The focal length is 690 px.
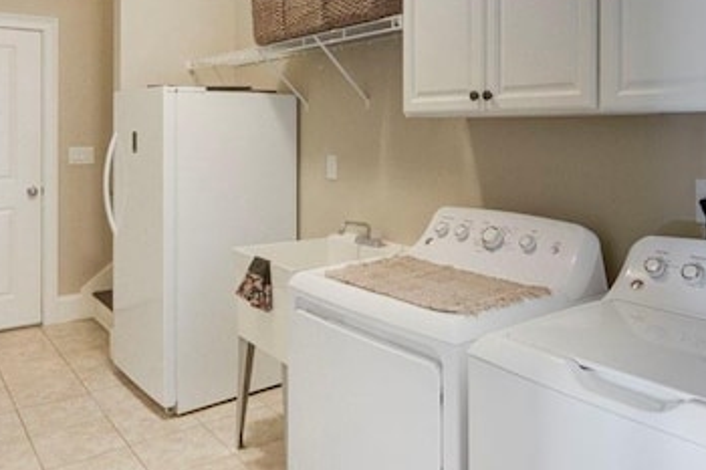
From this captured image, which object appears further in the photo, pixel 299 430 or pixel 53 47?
pixel 53 47

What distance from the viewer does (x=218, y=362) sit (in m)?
3.34

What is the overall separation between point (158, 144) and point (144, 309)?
832 millimetres

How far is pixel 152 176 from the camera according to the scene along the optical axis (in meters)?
3.21

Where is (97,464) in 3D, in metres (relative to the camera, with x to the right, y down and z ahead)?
(-1.04, 0.94, 2.78)

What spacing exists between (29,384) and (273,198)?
167 cm

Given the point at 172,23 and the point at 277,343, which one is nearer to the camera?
the point at 277,343

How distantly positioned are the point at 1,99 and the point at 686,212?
423 cm

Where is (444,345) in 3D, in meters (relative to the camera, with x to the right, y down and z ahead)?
(0.20, 0.24, 1.49)

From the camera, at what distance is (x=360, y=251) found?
2.92m

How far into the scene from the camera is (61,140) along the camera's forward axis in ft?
15.4

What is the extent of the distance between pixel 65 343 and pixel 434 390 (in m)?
3.48

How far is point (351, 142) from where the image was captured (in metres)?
3.11

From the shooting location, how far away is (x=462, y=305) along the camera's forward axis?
1.63m

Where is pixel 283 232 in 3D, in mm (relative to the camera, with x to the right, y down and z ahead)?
(-357, -9, 3500)

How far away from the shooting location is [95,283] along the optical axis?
16.1ft

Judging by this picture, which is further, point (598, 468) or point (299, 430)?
point (299, 430)

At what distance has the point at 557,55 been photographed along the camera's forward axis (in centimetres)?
176

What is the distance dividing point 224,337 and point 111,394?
0.72m

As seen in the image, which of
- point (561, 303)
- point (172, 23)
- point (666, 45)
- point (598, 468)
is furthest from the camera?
point (172, 23)

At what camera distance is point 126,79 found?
381 centimetres

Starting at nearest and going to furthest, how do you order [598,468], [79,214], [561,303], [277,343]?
[598,468] < [561,303] < [277,343] < [79,214]

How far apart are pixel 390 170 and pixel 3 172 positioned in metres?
2.96
